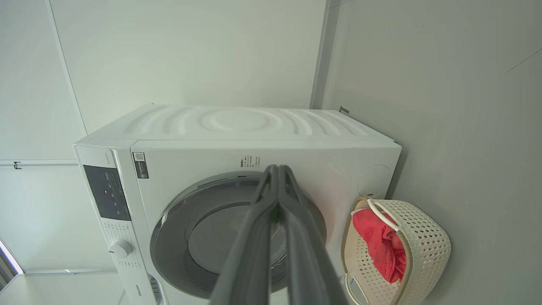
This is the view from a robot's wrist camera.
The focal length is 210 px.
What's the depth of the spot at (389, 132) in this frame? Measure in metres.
Roughly 0.626 m.
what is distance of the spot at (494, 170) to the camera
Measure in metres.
Estimated at 0.351 m.
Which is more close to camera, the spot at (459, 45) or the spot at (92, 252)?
That's the spot at (459, 45).
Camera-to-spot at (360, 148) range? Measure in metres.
0.492 m.
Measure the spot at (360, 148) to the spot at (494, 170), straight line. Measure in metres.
0.237 m or so.
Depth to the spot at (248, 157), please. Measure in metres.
Around 0.473 m.
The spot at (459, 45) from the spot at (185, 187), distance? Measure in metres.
Straight line: 0.657 m.
